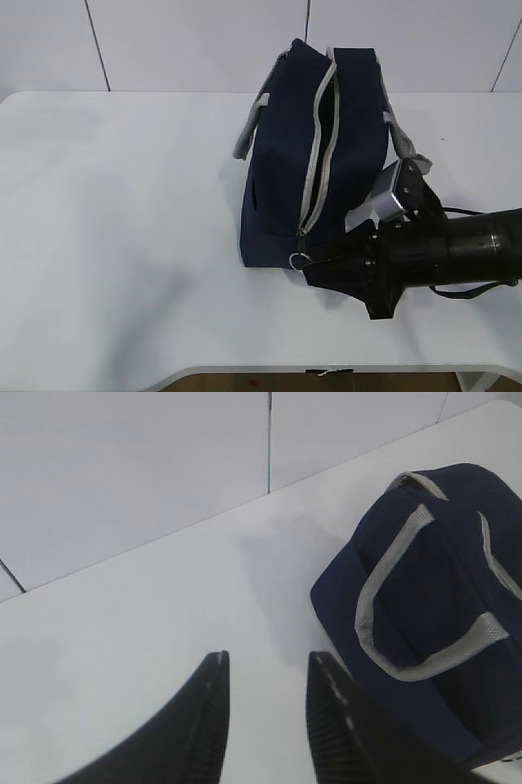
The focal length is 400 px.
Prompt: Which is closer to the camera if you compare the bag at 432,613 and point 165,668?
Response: the bag at 432,613

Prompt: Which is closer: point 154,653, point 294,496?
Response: point 154,653

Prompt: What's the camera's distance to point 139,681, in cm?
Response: 46.7 cm

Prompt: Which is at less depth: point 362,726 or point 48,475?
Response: point 362,726

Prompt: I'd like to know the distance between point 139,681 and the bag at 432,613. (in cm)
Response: 32.7 cm

